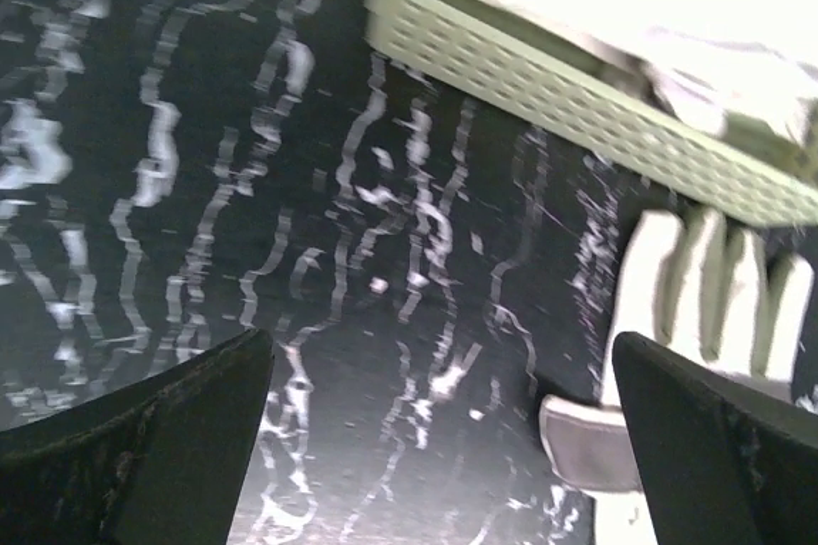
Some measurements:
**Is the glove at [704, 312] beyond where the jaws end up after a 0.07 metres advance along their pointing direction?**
Yep.

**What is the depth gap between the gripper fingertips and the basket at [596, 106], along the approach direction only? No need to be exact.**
0.15 metres.

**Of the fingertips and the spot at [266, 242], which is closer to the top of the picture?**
The spot at [266, 242].

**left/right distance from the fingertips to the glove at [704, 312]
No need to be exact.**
Right 0.16 metres.

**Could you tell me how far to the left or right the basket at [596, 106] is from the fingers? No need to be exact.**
Right 0.07 metres.

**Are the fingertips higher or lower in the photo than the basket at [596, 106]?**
Lower.

